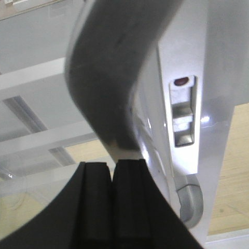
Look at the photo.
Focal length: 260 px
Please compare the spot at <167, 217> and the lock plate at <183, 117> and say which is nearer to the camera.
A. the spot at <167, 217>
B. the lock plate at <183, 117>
A. the spot at <167, 217>
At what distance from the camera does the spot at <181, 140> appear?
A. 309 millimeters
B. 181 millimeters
B. 181 millimeters
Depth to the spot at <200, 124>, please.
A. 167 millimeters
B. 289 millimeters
A. 167 millimeters
